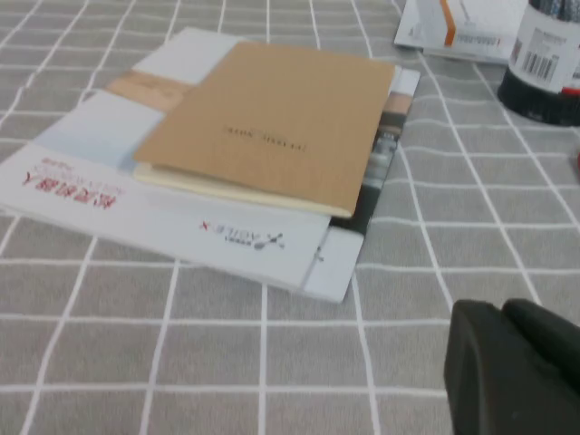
the brown notebook at (273,122) camera distance: 38.2 cm
the spot at (188,307) vs the spot at (327,123) closest: The spot at (188,307)
lens-to-spot at (148,181) distance: 34.7 cm
the spot at (576,61) depth from viewpoint: 39.5 cm
the spot at (317,213) z distance from camera: 32.7 cm
the spot at (285,16) vs the spot at (554,375) farther: The spot at (285,16)
Euclidean distance the brown notebook at (273,122) to the spot at (317,213): 8.9 cm
